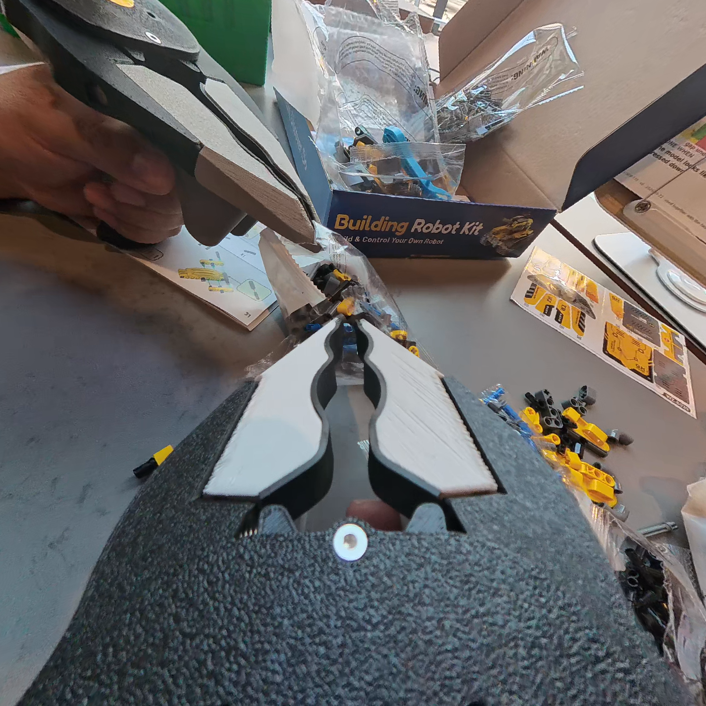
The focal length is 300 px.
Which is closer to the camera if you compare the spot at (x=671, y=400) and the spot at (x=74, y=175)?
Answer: spot at (x=74, y=175)
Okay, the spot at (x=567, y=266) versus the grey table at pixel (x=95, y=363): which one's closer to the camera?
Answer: grey table at pixel (x=95, y=363)
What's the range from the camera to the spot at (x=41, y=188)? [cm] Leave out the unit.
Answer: 17.6
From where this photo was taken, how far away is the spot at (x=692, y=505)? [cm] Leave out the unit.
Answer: 19.1
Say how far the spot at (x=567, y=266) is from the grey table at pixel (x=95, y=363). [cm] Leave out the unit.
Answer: 45.6
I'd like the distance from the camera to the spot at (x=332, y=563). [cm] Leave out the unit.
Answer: 4.9
